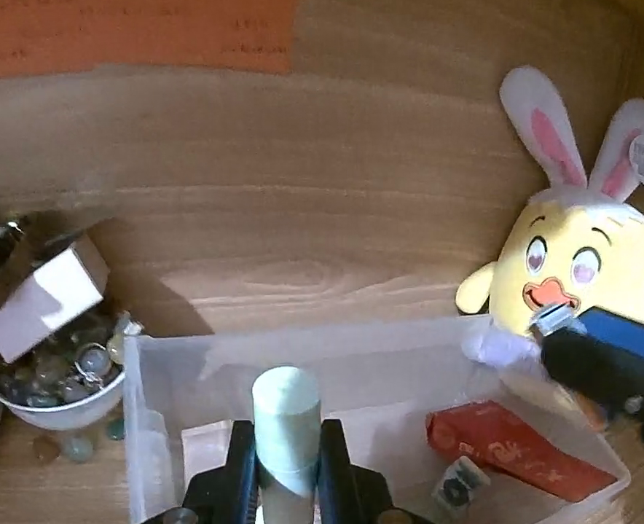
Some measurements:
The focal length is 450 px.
Check whether the distance from the camera to the spot at pixel (259,202) exceeds 20cm.
yes
Give the pixel coordinates of a pale green tube.
(282,433)
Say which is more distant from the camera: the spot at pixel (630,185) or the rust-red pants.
not found
